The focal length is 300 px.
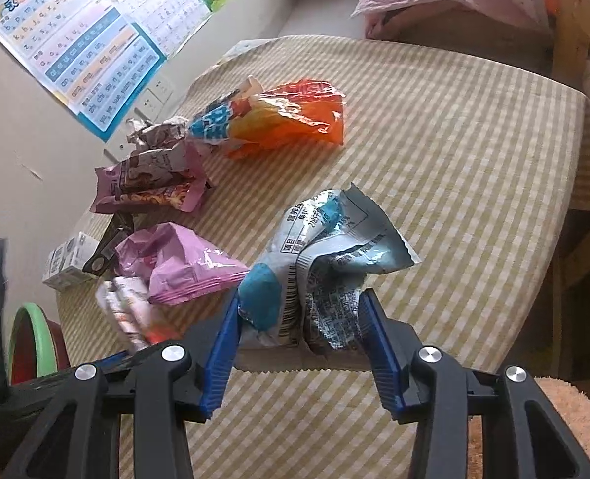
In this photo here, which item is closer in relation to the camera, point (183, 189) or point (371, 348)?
point (371, 348)

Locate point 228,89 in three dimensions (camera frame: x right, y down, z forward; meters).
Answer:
(-0.094, -0.207, 0.378)

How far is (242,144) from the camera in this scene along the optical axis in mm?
251

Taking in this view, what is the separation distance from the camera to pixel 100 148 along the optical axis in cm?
69.6

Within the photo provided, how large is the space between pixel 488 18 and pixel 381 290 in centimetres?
34.9

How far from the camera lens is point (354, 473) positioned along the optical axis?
130 millimetres

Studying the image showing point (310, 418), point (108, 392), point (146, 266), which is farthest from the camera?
point (146, 266)

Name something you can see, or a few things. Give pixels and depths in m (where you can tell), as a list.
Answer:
- checked tabletop (473, 166): 0.180 m
- green-rimmed red bin (34, 349)
- crumpled blue-and-white wrapper (330, 255): 0.108 m

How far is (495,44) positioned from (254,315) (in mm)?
412

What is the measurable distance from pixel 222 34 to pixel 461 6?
1173mm

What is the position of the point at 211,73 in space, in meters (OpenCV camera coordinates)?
(-0.132, -0.256, 0.408)

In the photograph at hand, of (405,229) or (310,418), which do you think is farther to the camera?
(405,229)

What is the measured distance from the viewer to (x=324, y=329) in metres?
0.10

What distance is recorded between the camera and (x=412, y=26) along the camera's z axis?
288 millimetres

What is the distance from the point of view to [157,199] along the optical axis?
10.22 inches

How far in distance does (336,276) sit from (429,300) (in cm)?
8.2

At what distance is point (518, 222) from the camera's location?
0.495ft

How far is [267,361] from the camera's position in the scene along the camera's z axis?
0.11 meters
